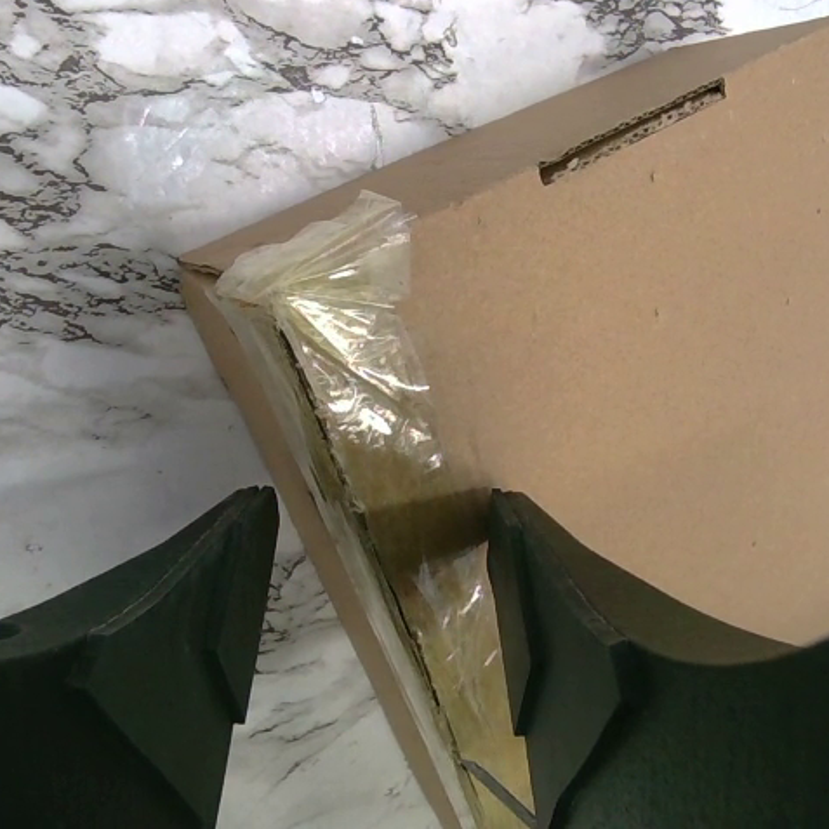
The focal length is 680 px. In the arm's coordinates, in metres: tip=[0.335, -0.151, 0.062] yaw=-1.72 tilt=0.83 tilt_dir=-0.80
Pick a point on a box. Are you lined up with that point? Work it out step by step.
Box: at (626, 311)
Where the gripper would land, going straight down: (379, 506)
Offset right in the picture: about 0.057 m
Offset up in the picture: about 0.041 m
Picture right, in the arm's axes = (cos(yaw), sin(yaw)) = (cos(-1.72), sin(-1.72)) = (-0.149, -0.989)
Picture up, in the arm's axes = (-sin(yaw), cos(yaw)) = (0.989, -0.149)
Move = offset right * picture right + offset up * picture up = 0.057 * (-0.149, -0.989) + 0.041 * (0.989, -0.149) = (0.032, -0.062) m
Target = tip + move = (0.335, -0.151) + (0.032, -0.062) = (0.367, -0.213) m
Distance to move = sqrt(0.032^2 + (-0.062)^2) = 0.070 m
Lined up (within 0.02 m)? 0.070 >= 0.02, so no
